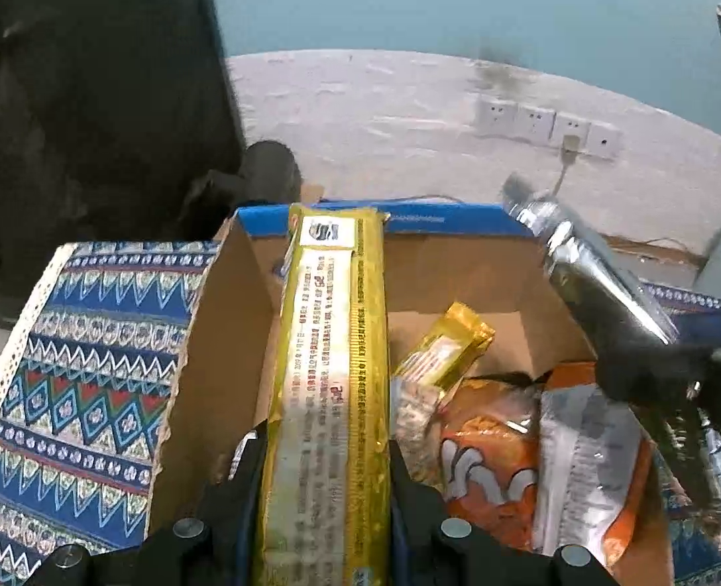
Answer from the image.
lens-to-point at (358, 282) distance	125 mm
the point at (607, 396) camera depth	113 mm
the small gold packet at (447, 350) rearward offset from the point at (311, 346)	175 mm
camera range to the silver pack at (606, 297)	110 mm
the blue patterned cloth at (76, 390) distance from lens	294 mm
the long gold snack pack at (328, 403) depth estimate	97 mm
